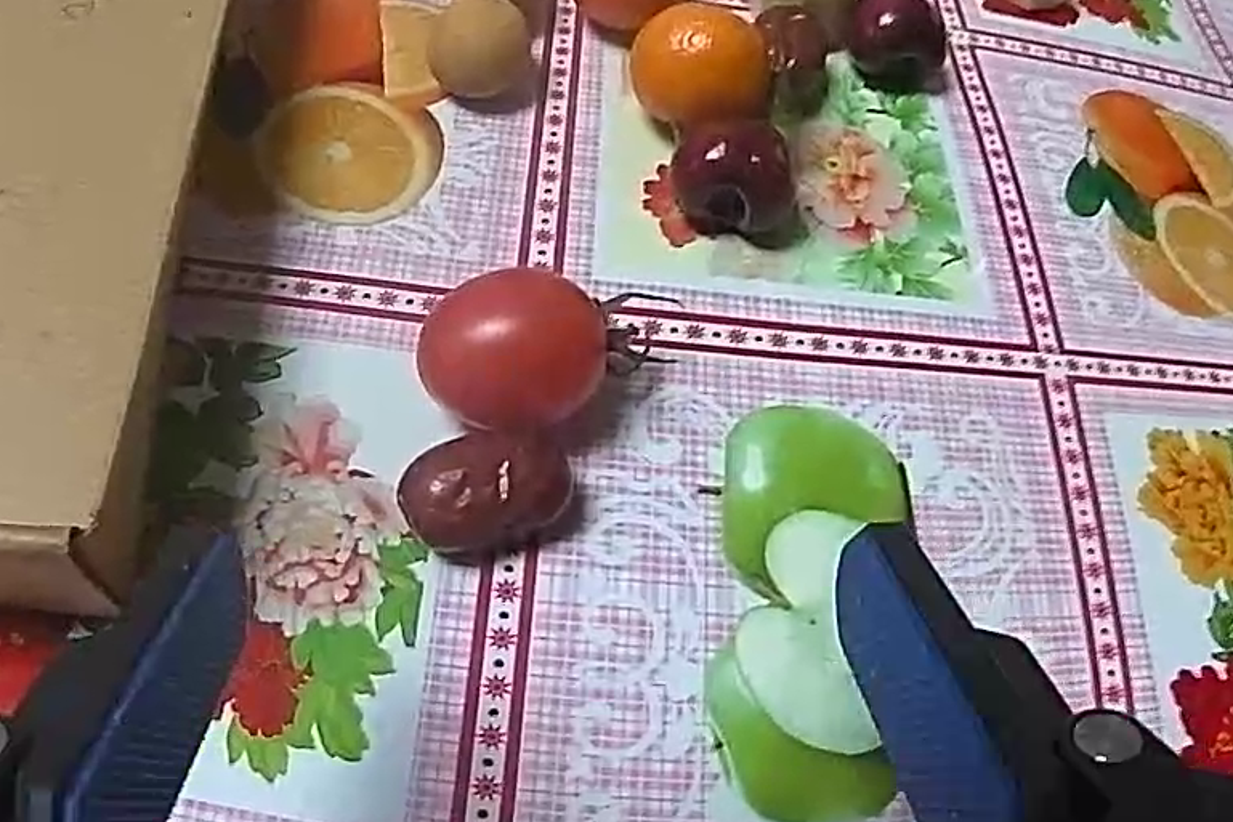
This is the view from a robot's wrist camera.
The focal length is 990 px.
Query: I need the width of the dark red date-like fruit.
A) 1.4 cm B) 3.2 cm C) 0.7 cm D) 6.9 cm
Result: B
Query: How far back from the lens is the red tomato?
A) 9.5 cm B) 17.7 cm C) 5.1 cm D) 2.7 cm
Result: B
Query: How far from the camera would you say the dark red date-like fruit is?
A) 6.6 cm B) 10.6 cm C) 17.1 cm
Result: C
